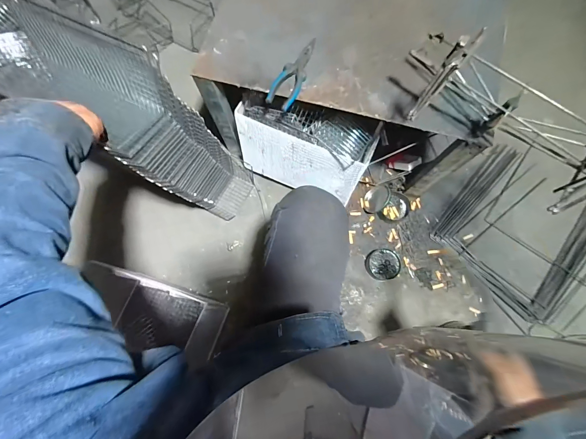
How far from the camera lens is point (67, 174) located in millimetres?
329

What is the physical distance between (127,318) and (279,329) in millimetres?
720

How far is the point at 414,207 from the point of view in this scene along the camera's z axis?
3.101ft

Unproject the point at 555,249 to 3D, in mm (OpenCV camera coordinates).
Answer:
(808, 92, 887)

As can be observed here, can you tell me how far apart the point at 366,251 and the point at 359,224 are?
8.9 cm

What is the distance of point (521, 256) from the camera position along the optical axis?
0.888 m

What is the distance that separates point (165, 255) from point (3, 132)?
640 mm

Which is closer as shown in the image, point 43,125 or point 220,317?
point 43,125

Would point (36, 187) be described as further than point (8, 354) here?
Yes

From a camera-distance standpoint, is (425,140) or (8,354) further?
(425,140)

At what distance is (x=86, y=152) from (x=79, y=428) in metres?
0.350

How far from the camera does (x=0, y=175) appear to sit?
27.4 centimetres

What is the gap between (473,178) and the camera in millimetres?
961

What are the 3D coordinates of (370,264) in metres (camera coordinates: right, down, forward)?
(0.235, 0.137, 0.869)

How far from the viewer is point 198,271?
2.941ft

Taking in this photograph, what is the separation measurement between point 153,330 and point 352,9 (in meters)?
0.976

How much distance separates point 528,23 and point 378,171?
902 millimetres

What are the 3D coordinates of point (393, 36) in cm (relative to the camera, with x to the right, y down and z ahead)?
(22.9, -41.7, 65.7)

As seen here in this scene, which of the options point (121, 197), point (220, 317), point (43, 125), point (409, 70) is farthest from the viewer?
point (121, 197)

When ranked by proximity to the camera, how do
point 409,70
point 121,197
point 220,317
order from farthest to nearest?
1. point 121,197
2. point 220,317
3. point 409,70

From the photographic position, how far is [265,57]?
632 millimetres

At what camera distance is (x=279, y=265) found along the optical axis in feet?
1.480

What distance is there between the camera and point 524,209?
92.0 centimetres
